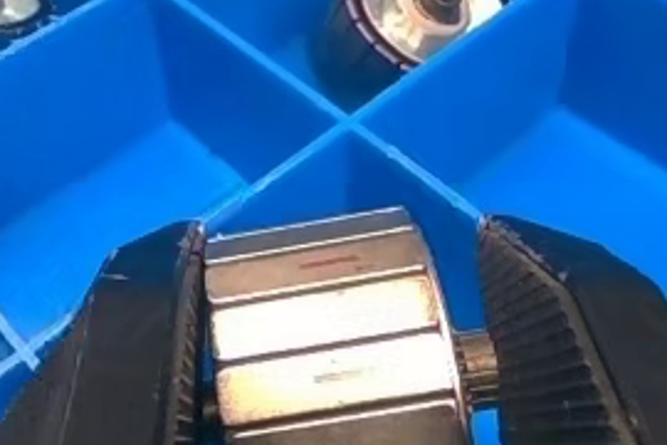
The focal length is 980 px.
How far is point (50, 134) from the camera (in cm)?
16.7
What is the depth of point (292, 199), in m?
0.14
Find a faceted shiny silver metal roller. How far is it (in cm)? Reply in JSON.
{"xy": [337, 372], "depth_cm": 8.7}
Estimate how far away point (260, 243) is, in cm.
9.7
